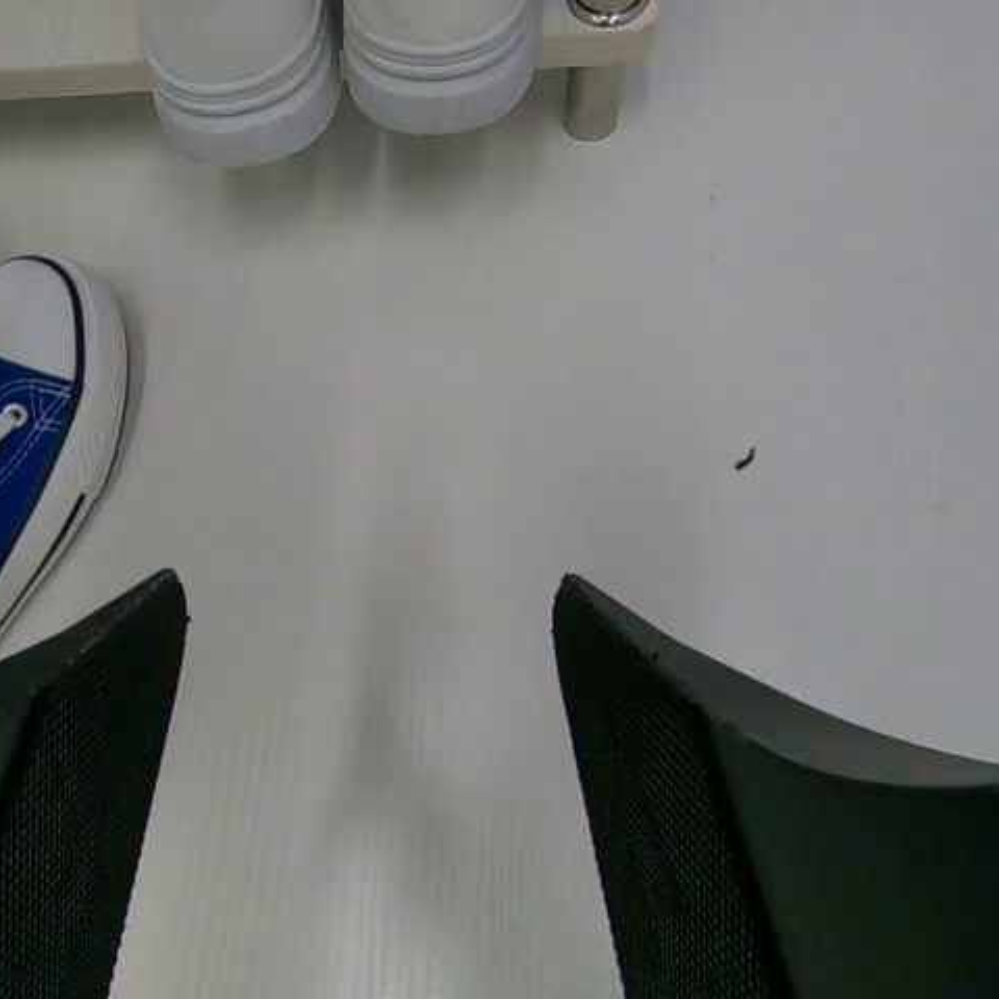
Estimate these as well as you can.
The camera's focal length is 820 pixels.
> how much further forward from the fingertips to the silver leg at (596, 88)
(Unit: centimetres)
That'd be 26.4 cm.
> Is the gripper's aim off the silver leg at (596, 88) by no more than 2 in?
No
